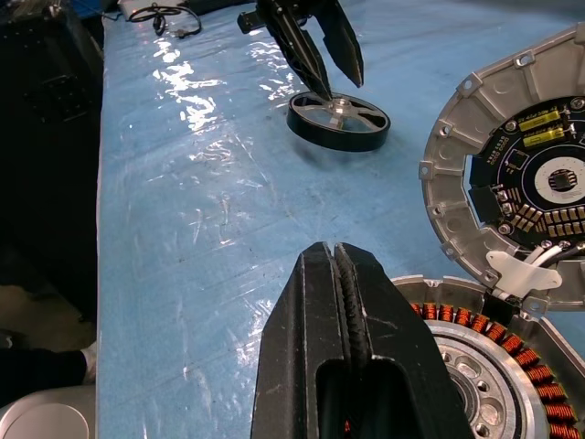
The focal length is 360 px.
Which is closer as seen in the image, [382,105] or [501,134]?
[501,134]

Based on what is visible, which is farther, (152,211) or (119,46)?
(119,46)

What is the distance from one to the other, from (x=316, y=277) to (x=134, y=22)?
940 millimetres

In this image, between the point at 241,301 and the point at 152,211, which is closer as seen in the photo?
the point at 241,301

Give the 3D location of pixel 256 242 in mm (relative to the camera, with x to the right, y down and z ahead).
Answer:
(-21, 14, 238)

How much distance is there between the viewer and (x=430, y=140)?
0.453 feet

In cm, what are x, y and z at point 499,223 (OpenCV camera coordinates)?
(8.0, 0.1, 13.5)

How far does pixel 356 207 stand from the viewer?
0.828 ft

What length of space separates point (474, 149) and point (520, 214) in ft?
0.095

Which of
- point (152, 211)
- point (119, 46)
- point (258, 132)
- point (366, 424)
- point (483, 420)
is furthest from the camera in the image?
point (119, 46)

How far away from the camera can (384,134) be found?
28.7 centimetres

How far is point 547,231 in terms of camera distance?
127mm

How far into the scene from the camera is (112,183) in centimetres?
32.2

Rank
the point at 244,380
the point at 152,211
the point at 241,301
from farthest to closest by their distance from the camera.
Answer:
the point at 152,211
the point at 241,301
the point at 244,380

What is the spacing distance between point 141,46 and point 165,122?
35.4 cm

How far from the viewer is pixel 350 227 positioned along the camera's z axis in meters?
0.238

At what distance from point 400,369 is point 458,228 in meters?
0.099

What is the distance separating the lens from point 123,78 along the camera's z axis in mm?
531

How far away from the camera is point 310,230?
0.240 m

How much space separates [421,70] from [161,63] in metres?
0.386

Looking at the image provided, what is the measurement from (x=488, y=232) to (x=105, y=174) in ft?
1.053

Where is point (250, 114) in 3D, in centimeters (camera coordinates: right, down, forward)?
(-3.9, -11.2, 38.0)

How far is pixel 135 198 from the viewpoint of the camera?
30.1 centimetres
